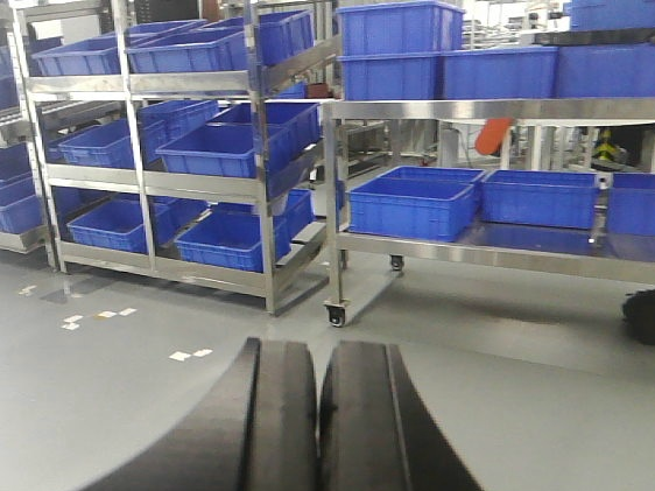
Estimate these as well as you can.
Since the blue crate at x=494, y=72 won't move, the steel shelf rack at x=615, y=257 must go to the left in the image to meet it.
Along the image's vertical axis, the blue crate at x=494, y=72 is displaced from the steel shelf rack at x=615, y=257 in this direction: up.
